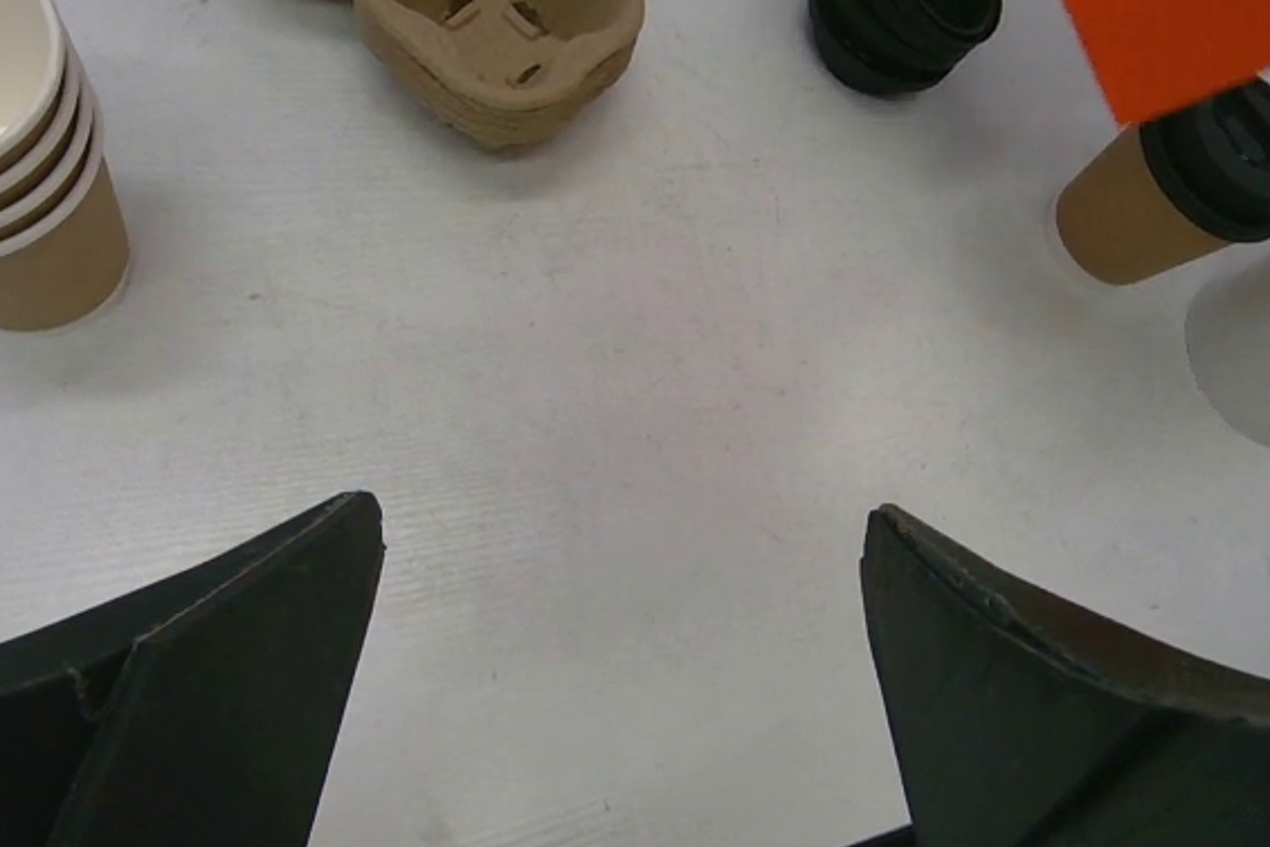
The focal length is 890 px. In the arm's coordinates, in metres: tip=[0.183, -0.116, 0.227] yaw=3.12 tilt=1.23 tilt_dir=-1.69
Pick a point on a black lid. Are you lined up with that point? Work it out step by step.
Black lid: at (1232, 156)
Spot straight below the gripper: (486, 633)
Gap right in the image ≈ 0.301 m
Gap up in the image ≈ 0.208 m
Image right, in the arm's axes = (cos(yaw), sin(yaw)) = (cos(3.12), sin(3.12)) = (-1.000, 0.022)
Image up, in the arm's axes = (-sin(yaw), cos(yaw)) = (-0.022, -1.000)
Move = gap right * image right + gap up * image up = 0.301 * (-1.000, 0.022) + 0.208 * (-0.022, -1.000) = (-0.306, -0.201) m
Target = tip + move = (0.183, -0.116) + (-0.306, -0.201) = (-0.123, -0.317) m
Distance to move = sqrt((-0.306)^2 + (-0.201)^2) = 0.366 m
Lined up (within 0.02 m)? 0.366 >= 0.02, so no
